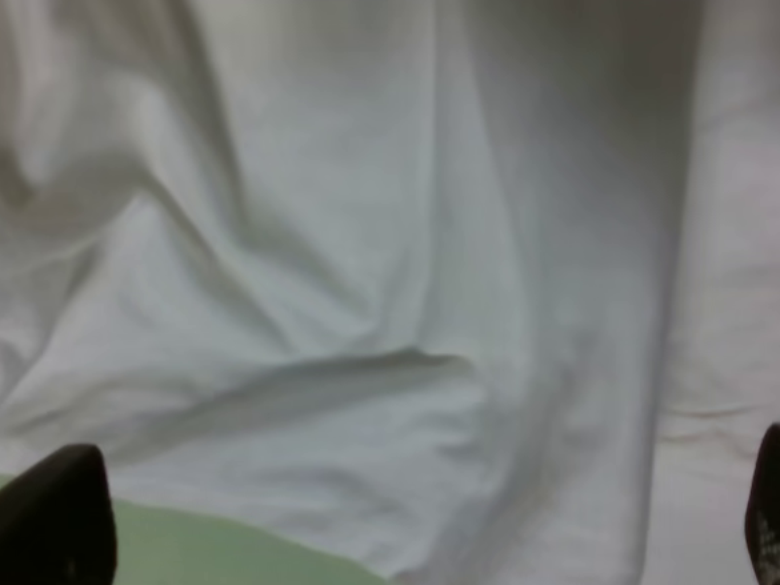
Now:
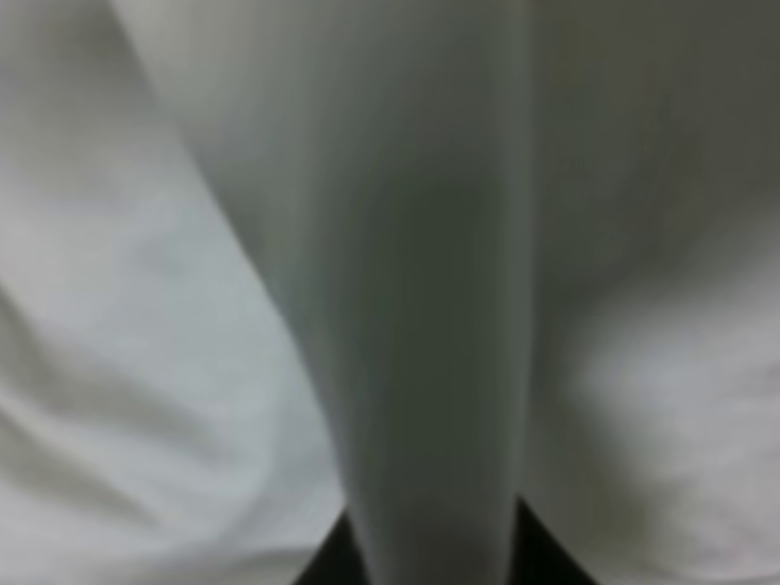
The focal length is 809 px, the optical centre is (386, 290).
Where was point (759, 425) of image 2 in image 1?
[753, 302]
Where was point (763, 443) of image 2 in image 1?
[753, 314]
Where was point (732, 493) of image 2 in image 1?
[726, 347]
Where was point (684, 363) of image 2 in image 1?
[716, 255]
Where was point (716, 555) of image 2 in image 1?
[706, 391]
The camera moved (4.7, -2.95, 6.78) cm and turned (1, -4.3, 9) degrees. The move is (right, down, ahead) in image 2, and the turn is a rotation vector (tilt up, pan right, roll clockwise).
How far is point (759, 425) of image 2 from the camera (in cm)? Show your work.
In image 1: (753, 302)
Lens distortion: small
With the camera's turn undone = (753, 302) rotated by (-1, 4.3, -9) degrees = (827, 252)
Shift in y = 252 − 425 = -173 px
Pixels from centre = 252 − 290 = -38 px
Depth = (focal length × move down − pixels from centre × move ahead) ÷ shift = (809 × (-2.95) − (-38) × 6.78) ÷ (-173) = (-2386.55 − (-257.64)) ÷ (-173) = -2128.91 ÷ (-173) = 12.3 cm
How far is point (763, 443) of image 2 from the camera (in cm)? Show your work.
In image 1: (753, 314)
Lens distortion: small
With the camera's turn undone = (753, 314) rotated by (-1, 4.3, -9) degrees = (829, 264)
Shift in y = 264 − 443 = -179 px
Pixels from centre = 264 − 290 = -26 px
Depth = (focal length × move down − pixels from centre × move ahead) ÷ shift = (809 × (-2.95) − (-26) × 6.78) ÷ (-179) = (-2386.55 − (-176.28)) ÷ (-179) = -2210.27 ÷ (-179) = 12.3 cm
